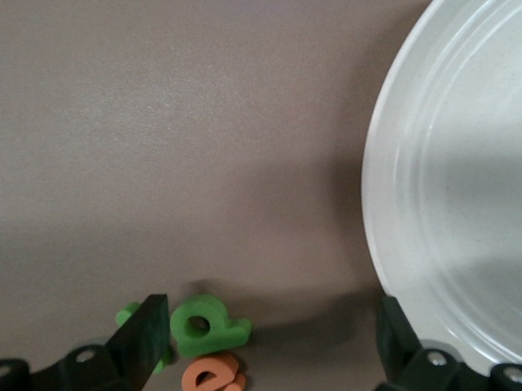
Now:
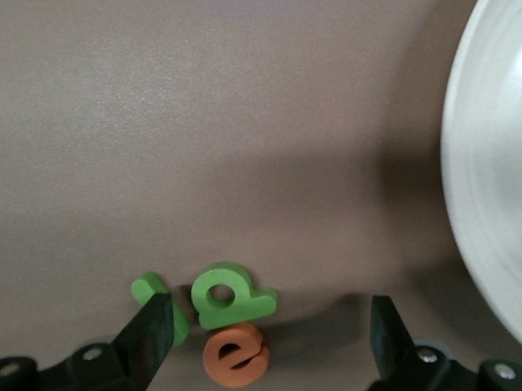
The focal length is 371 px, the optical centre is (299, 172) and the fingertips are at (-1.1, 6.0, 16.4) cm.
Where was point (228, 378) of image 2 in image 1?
out of view
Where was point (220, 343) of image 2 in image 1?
[197, 371]
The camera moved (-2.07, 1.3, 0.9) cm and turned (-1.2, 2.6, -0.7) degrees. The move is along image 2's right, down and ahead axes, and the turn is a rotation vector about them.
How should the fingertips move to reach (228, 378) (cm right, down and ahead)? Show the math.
Same point in image 1: out of view, so can't triangulate
Estimated depth ≈ 15.4 cm
Right of the camera = (x - centre x) · depth / focal length = (228 - 299) · 15.4 / 371 = -2.9 cm
Down from the camera = (y - centre y) · depth / focal length = (378 - 172) · 15.4 / 371 = 8.6 cm
From the fingertips = (right, down, depth) - fingertips = (-2.9, 8.6, 15.4) - (-1.1, 6.0, 16.4) = (-1.8, 2.6, -1.0) cm
Between the fingers? no
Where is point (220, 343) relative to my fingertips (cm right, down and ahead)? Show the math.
Same point in image 1: (197, 371)
Lens distortion: small
Without the rotation = (197, 371) rotated by (1.2, -2.6, 0.7) degrees = (177, 362)
Parallax in x = 177 - 220 = -43 px
Pixels from centre = 177 - 299 = -122 px
Depth = (focal length · move right - pixels from centre · move ahead) / parallax = (371 · (-2.07) - (-122) · 0.9) / (-43) = (-767.97 - (-109.8)) / (-43) = -658.17 / (-43) = 15.3 cm
Right of the camera = (x - centre x) · depth / focal length = (220 - 299) · 15.3 / 371 = -3.3 cm
Down from the camera = (y - centre y) · depth / focal length = (343 - 172) · 15.3 / 371 = 7.1 cm
From the fingertips = (right, down, depth) - fingertips = (-3.3, 7.1, 15.3) - (-1.1, 6.0, 16.4) = (-2.2, 1.1, -1.1) cm
Between the fingers? maybe
